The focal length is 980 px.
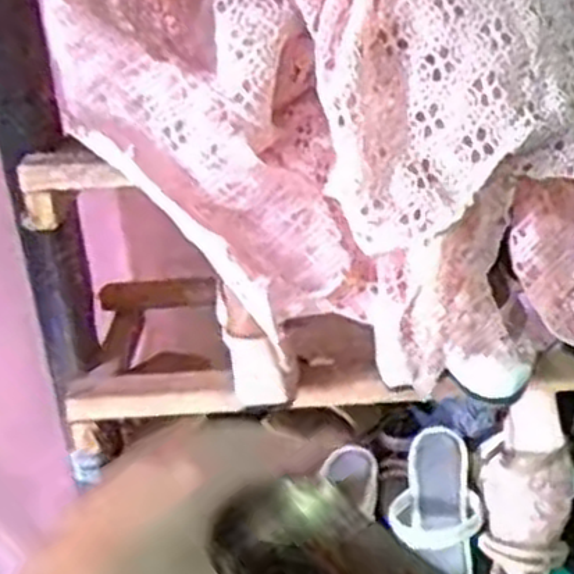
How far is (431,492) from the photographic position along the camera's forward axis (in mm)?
923

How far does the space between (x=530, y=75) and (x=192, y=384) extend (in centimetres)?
39.8

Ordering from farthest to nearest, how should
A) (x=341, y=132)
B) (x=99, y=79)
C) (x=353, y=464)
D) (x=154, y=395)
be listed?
(x=353, y=464) > (x=154, y=395) > (x=99, y=79) > (x=341, y=132)

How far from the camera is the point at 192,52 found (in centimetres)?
68.3

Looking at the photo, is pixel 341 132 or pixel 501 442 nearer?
pixel 341 132

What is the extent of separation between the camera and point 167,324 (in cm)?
101.5

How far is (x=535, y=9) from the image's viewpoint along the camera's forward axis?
0.599 metres

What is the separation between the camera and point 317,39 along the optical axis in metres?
0.595

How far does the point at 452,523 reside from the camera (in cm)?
88.2

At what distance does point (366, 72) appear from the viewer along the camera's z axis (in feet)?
1.921

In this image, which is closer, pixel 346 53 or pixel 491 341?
pixel 346 53

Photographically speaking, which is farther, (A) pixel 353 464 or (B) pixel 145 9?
(A) pixel 353 464

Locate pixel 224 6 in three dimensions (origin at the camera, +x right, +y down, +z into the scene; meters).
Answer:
(-0.036, -0.167, 0.604)

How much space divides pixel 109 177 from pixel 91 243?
0.925 feet

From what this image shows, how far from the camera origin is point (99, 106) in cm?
66.3

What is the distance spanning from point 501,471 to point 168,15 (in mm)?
486

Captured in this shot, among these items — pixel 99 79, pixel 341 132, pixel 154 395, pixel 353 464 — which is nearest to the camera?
pixel 341 132

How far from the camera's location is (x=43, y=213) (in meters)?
0.775

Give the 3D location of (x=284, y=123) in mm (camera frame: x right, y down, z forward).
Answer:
(-1, -109, 666)

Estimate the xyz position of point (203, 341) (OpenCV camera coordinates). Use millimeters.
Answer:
(-84, 56, 1036)

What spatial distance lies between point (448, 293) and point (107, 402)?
0.342 m

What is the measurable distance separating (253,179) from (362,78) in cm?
10.0

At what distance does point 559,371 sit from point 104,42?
448mm
